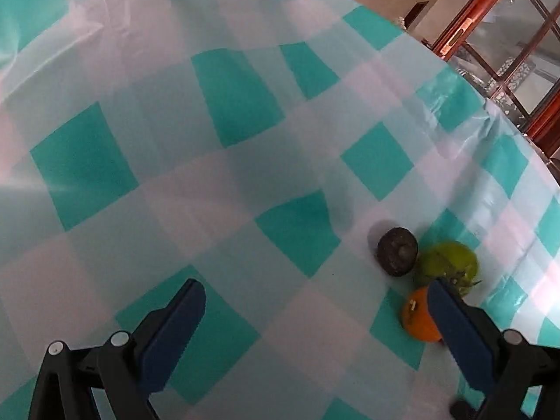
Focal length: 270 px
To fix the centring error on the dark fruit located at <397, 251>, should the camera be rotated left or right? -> right
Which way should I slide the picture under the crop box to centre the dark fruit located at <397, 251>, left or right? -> left
